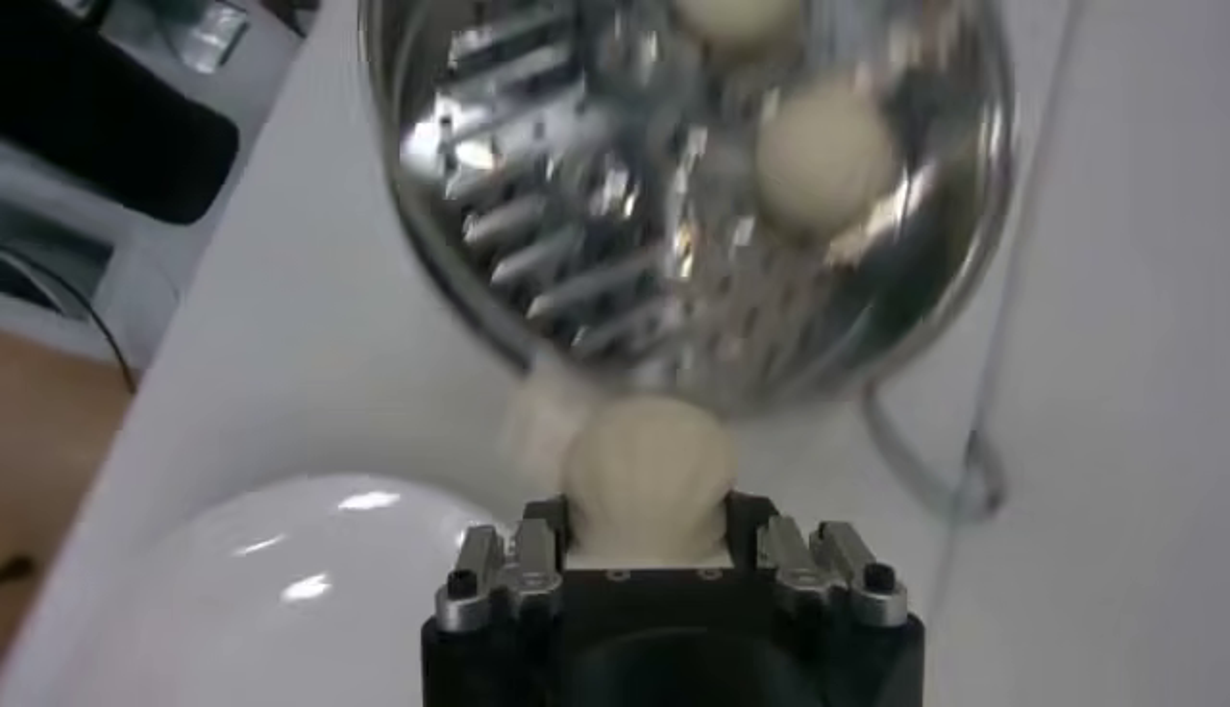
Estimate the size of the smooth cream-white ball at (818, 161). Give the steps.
Real size ≈ 7.2 cm
Edge pixels: (761, 203), (883, 114)
Size in the image = √((883 − 761)² + (203 − 114)²) = 151 px
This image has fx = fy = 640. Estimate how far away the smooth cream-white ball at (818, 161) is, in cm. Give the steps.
Depth = focal length × real size ÷ size in the image = 640 × 7.2 ÷ 151 = 30.5 cm
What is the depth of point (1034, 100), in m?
0.575
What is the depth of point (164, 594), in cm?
37.0
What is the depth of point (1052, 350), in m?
0.500
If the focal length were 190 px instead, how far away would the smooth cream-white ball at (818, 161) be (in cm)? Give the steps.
Depth = focal length × real size ÷ size in the image = 190 × 7.2 ÷ 151 = 9.1 cm
